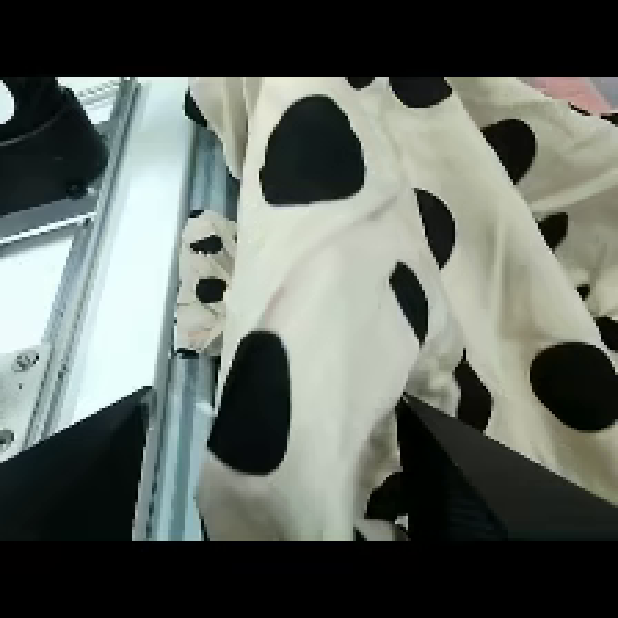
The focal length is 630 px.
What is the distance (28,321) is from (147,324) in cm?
12.0

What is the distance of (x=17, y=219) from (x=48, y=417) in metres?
0.28

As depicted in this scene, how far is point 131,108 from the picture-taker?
0.74 meters

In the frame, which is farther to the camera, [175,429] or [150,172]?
[150,172]

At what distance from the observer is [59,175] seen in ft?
2.05

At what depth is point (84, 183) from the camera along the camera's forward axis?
0.64m

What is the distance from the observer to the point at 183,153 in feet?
2.11

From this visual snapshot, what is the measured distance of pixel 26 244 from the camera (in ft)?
2.05

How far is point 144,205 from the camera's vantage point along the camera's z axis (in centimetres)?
60.3

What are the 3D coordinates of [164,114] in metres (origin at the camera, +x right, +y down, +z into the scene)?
(-0.117, -0.257, 0.712)

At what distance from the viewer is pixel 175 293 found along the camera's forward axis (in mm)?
504

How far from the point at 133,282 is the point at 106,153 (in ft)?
0.67

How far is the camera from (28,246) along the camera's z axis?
2.035 feet

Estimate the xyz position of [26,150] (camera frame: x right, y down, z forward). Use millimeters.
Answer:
(-229, -182, 600)

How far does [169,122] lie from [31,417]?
387mm

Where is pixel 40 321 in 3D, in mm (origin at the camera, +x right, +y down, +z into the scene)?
(-192, -18, 534)

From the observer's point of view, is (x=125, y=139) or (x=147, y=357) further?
(x=125, y=139)

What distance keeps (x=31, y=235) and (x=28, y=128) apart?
0.336 feet

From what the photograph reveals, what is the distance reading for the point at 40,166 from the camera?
2.011 feet

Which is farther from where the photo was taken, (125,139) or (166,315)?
(125,139)

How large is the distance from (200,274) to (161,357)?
0.07 metres
